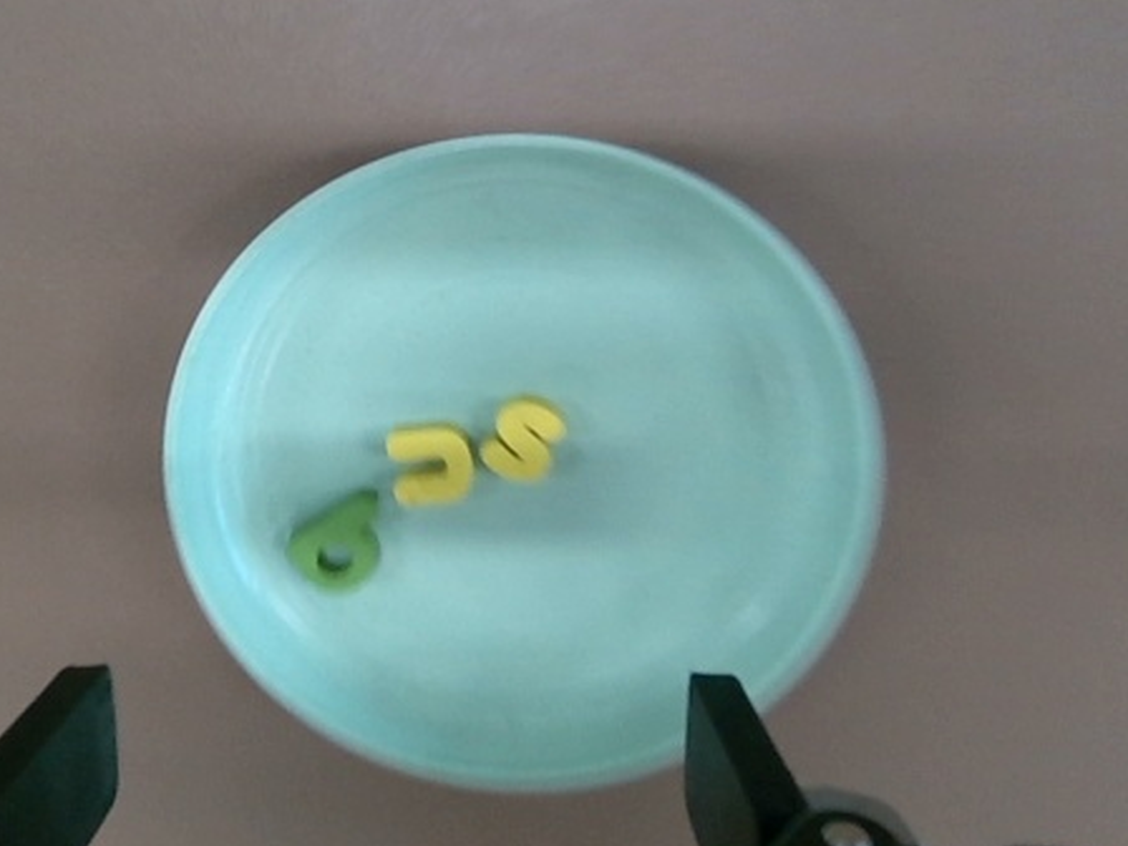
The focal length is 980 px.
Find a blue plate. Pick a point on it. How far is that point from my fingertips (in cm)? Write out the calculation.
Where the fingertips would meet: at (410, 698), depth ≈ 16.4 cm
Blue plate: at (514, 648), depth ≈ 30.9 cm
Forward = object depth - fingertip depth = 30.9 - 16.4 = 14.5 cm
Right of the fingertips ≈ 2.4 cm
Down from the fingertips ≈ 3.7 cm
Total distance = √(forward² + right² + down²) = √(14.5² + 2.4² + 3.7²) = 15.2 cm
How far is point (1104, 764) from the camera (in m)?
0.311
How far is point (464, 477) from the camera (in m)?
0.290
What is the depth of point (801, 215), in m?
0.271
